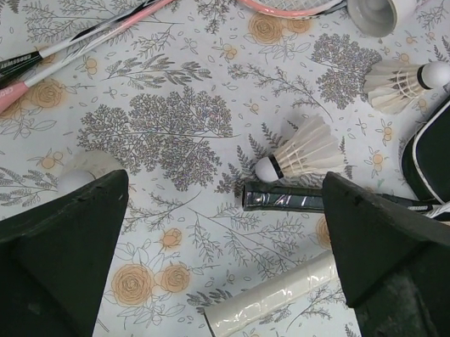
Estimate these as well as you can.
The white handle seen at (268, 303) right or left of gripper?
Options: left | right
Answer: right
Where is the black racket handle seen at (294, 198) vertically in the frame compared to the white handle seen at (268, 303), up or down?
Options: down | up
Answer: up
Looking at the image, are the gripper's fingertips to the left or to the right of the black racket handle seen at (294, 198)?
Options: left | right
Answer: left
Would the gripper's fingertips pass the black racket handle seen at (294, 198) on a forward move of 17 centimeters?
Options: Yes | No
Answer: Yes
